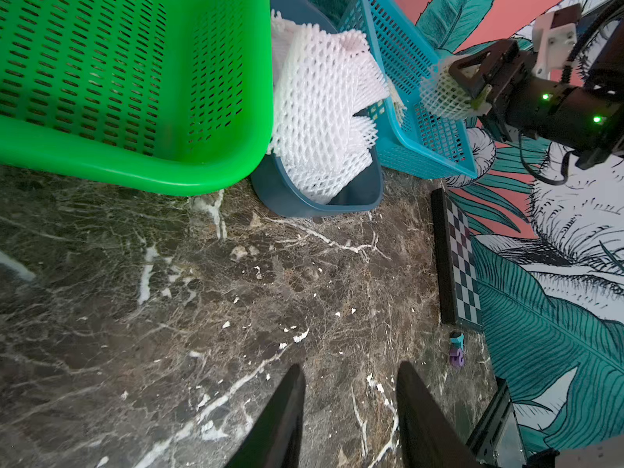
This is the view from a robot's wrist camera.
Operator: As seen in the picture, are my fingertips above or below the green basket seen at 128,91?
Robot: The fingertips appear below the green basket seen at 128,91 in the picture.
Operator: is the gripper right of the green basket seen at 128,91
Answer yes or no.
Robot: Yes.
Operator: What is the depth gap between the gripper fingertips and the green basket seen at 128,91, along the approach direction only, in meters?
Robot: Still 0.165m.
